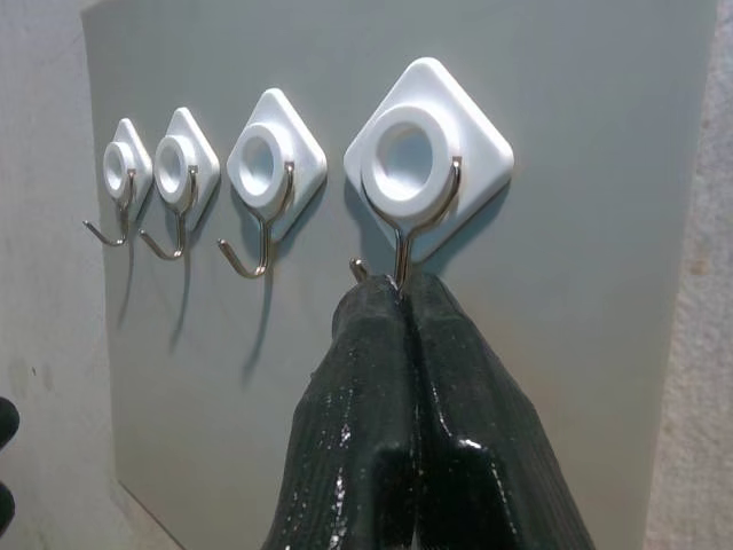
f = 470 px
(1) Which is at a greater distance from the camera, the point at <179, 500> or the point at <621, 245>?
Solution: the point at <179, 500>
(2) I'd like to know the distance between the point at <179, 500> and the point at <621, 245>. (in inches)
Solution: 9.0 inches
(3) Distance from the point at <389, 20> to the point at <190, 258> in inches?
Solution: 5.0 inches
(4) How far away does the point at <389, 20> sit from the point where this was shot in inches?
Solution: 4.8 inches
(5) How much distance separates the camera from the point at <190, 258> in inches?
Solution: 7.8 inches
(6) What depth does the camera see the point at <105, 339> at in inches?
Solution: 10.9 inches
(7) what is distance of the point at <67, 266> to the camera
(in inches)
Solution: 12.4 inches
